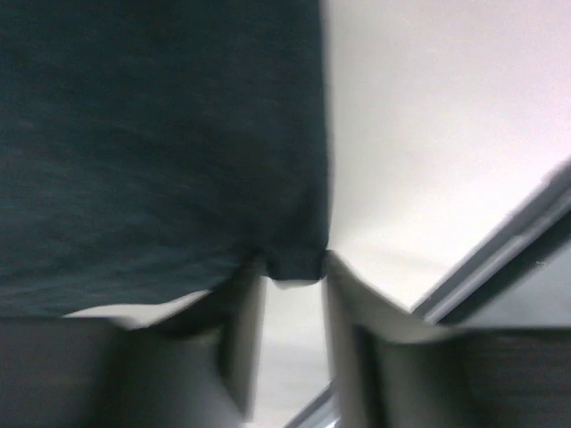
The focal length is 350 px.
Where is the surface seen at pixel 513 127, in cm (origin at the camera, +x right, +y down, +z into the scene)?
(7.8, -3.0, 12.1)

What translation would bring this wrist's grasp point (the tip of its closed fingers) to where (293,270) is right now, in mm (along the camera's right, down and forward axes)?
(1, 6, 8)

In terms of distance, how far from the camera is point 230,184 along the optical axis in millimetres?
124

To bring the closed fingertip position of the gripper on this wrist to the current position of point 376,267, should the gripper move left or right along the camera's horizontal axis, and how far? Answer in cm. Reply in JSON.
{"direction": "right", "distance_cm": 4.1}

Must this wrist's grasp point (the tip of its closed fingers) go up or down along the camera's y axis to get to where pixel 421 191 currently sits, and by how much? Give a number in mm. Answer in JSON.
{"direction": "up", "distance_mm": 28}

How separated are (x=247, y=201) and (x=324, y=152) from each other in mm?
34

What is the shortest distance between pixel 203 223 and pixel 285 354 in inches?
4.84

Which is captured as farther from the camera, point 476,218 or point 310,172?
point 476,218

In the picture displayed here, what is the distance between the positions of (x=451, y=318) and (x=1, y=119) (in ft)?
0.743

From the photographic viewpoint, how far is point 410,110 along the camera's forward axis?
11.3 cm

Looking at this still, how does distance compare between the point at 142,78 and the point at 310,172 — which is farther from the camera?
the point at 310,172

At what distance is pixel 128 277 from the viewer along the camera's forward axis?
14.7 centimetres

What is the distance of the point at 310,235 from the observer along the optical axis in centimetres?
14.4

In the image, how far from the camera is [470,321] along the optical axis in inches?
8.07

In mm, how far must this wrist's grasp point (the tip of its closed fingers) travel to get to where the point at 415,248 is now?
58

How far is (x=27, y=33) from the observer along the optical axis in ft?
0.290

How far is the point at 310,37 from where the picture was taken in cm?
9.5

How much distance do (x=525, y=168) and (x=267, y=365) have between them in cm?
18.2

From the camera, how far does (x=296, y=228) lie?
5.55 inches

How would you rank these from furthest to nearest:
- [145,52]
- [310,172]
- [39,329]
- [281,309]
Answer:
[281,309] → [310,172] → [145,52] → [39,329]

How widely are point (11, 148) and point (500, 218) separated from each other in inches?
7.32

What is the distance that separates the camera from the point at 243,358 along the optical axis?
0.084 meters

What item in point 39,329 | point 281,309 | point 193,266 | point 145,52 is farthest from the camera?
point 281,309

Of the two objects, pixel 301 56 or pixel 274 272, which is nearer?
pixel 301 56

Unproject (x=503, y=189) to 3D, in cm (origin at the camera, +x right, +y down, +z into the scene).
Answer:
(8.6, -1.0, 14.0)

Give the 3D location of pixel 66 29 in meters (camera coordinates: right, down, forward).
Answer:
(-0.057, -0.047, 0.088)

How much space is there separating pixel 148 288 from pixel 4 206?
2.42 inches
